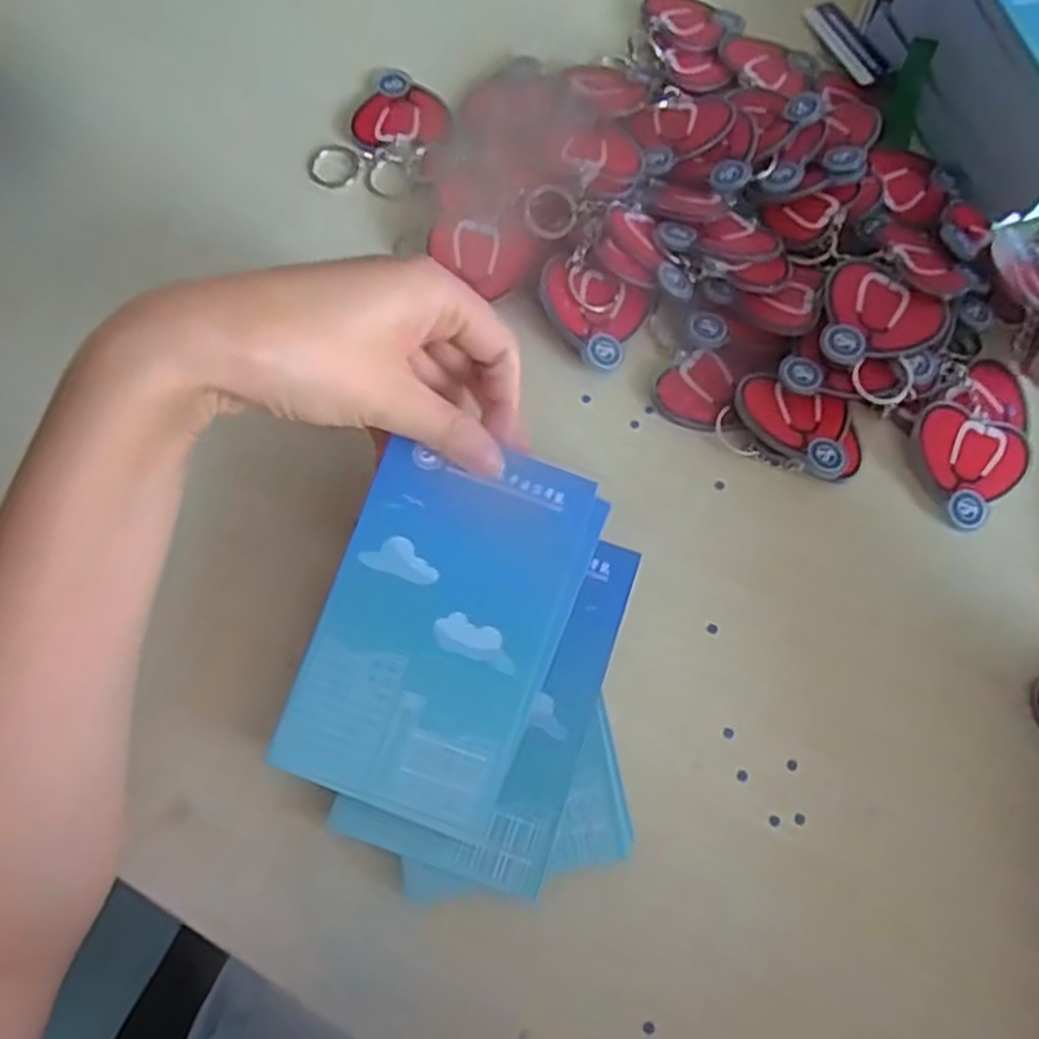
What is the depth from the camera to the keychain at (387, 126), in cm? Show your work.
Edges: (404, 71), (319, 186)
Physical size parallel to the image plane ~ 7.2 cm
Apparent size = sqrt((404 - 319)**2 + (186 - 71)**2) = 143 px
Focal length ~ 810 px
Distance from the camera = focal length * physical size / apparent size = 810 * 7.2 / 143 = 40.8 cm
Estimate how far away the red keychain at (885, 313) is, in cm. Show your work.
Edges: (825, 314), (952, 314)
Physical size parallel to the image plane ~ 5.6 cm
Apparent size = 952 - 825 = 127 px
Distance from the camera = focal length * physical size / apparent size = 810 * 5.6 / 127 = 35.7 cm
